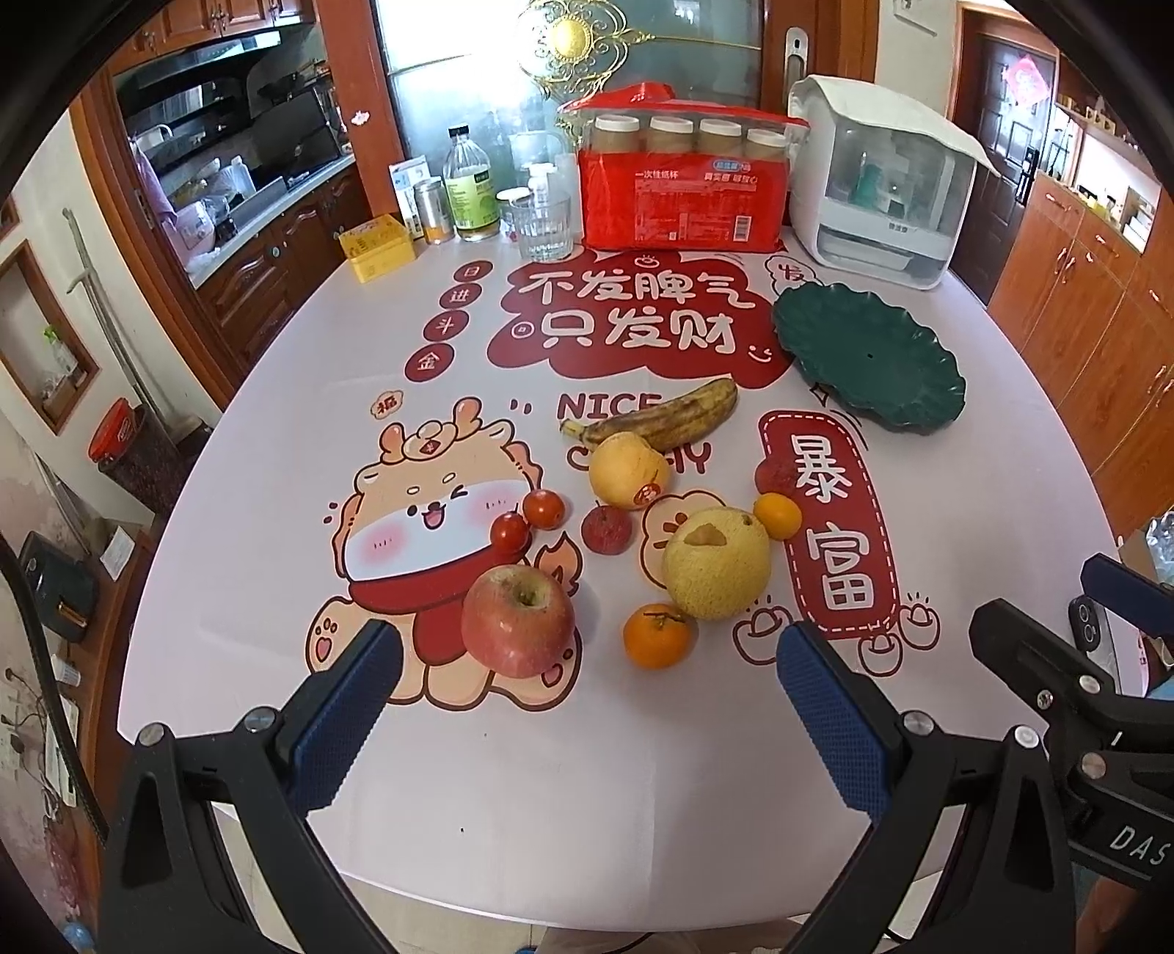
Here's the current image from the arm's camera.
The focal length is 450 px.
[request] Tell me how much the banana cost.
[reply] I can't tell what the banana cost from the photo.
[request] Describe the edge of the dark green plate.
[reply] The plate has a wavy, scalloped edge.
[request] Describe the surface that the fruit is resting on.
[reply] The fruit is on a table with a pale pinkish-white covering printed with cartoon artwork and Chinese characters.
[request] How wide does the red apple located at [518, 621] measure in millimeters? Roughly is fine. Just the number.
[reply] 63
[request] How much jaw opening does the yellow pear located at [716, 563] require in millimeters? Roughly is fine. Just the number.
[reply] 70
[request] I want the one farther from the camera, the yellow box located at [376, 248] or the red apple located at [518, 621].
[reply] yellow box
